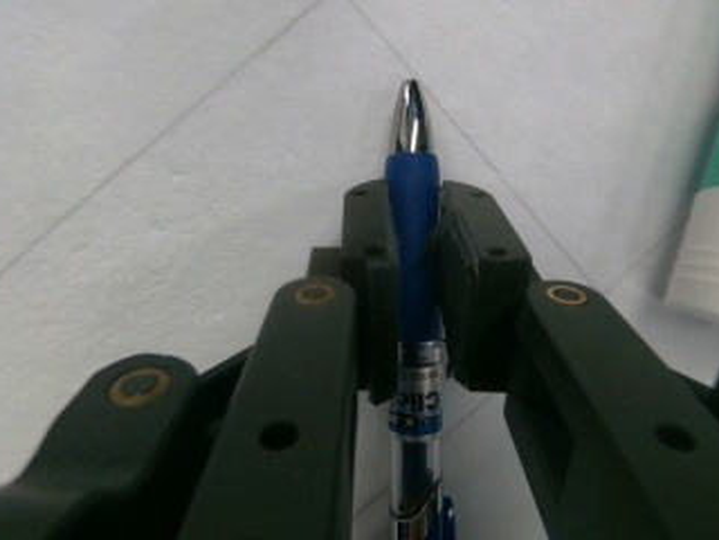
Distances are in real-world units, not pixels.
how far between the point at (30, 262) and the point at (68, 28) -> 52 mm.
Estimate how far from the lens the point at (149, 158) is. -> 109 mm.
So how far away from us is the point at (68, 28) in this picture? -> 109 mm.
how far away is the point at (297, 106) from the camera in this shot -> 109 mm.
